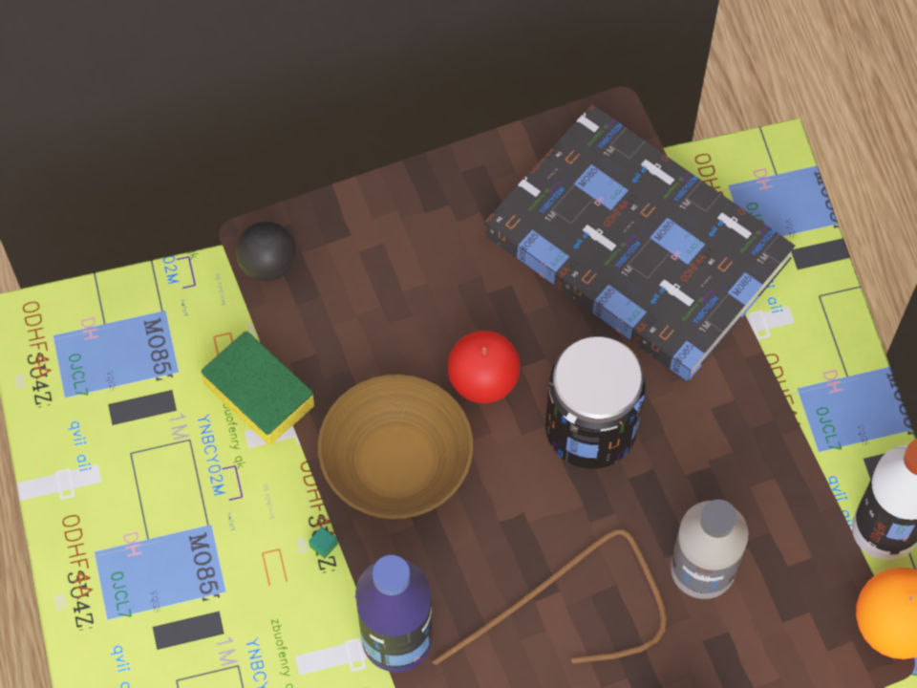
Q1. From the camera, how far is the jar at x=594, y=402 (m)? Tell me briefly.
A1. Estimated at 1.93 meters.

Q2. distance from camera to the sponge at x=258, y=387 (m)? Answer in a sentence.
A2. Its depth is about 2.03 meters.

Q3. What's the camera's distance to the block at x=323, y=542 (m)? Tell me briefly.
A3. Estimated at 1.98 meters.

